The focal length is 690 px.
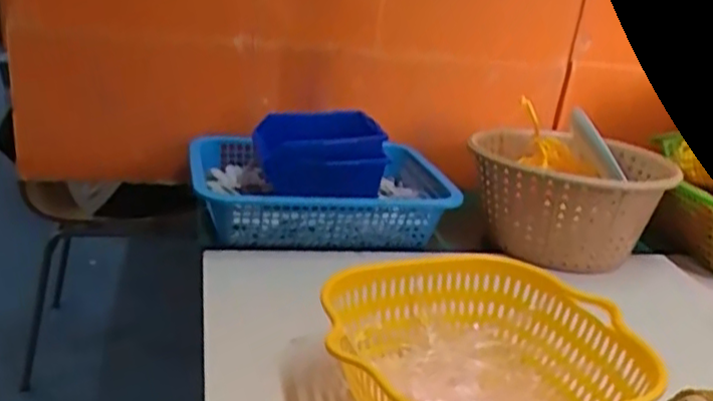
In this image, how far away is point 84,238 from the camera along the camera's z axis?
5.282ft

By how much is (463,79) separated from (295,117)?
0.289 meters

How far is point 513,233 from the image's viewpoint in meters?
0.770

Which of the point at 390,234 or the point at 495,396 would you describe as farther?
the point at 390,234

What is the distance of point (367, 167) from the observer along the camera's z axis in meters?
0.761

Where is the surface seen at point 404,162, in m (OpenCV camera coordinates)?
(0.062, -0.049, 0.895)

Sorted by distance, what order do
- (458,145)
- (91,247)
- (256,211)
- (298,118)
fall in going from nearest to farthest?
1. (256,211)
2. (298,118)
3. (458,145)
4. (91,247)

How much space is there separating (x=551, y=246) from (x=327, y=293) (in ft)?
1.124

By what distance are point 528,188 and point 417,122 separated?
1.039 feet

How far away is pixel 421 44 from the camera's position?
93.2 cm

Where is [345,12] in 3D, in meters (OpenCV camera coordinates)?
(-0.013, -0.226, 0.829)

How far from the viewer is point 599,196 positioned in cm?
70.5

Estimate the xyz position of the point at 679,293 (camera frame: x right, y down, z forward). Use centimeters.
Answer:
(36.5, 10.5, 78.0)

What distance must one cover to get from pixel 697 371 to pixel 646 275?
5.02 inches

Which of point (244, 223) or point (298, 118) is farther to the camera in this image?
point (298, 118)

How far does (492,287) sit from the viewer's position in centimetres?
57.0

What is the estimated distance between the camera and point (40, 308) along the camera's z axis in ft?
6.250

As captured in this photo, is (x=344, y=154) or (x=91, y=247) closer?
(x=344, y=154)

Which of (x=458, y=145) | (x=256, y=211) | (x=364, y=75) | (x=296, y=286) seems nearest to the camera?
(x=296, y=286)

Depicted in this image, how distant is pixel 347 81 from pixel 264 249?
0.287 meters

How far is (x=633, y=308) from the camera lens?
0.738 m

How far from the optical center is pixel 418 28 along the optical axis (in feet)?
2.999

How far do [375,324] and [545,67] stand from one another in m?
0.618
